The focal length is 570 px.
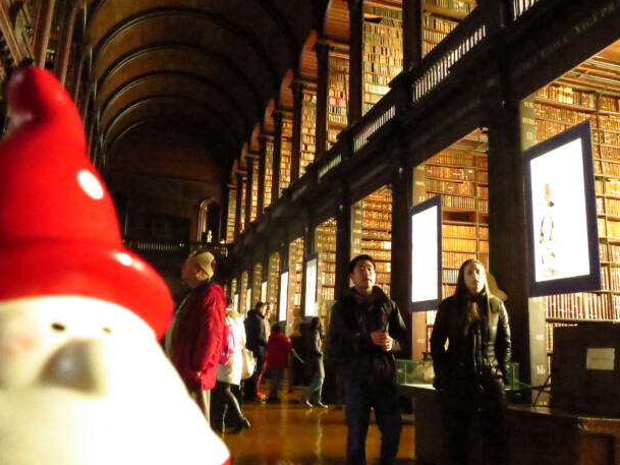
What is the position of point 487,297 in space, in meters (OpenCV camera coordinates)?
(0.86, 0.32, 2.74)

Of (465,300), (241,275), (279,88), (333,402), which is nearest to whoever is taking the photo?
(465,300)

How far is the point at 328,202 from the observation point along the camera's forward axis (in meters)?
9.35

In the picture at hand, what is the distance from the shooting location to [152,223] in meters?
20.0

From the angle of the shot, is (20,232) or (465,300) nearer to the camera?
(20,232)

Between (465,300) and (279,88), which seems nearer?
(465,300)

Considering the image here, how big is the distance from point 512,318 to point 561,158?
132 cm

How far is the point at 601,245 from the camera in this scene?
18.2ft

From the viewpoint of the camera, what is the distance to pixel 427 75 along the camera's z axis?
6211 millimetres

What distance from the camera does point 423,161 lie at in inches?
250

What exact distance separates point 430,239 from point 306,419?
2.18 m

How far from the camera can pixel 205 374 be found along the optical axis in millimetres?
2805

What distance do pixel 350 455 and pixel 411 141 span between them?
4.56 m

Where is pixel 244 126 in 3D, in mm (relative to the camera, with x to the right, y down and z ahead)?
(-1977, -3231, 17495)

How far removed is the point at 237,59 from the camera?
15.2 metres

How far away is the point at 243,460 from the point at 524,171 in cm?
284

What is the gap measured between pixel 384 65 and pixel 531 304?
544 cm

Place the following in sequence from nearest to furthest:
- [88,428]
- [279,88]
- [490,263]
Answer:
[88,428] < [490,263] < [279,88]

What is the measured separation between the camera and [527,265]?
4.21 metres

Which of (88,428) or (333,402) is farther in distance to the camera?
(333,402)

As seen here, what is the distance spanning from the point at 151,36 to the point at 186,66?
1840 millimetres

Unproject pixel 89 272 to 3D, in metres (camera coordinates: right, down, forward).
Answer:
(-0.21, 0.04, 0.55)

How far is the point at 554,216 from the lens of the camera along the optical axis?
3.87m
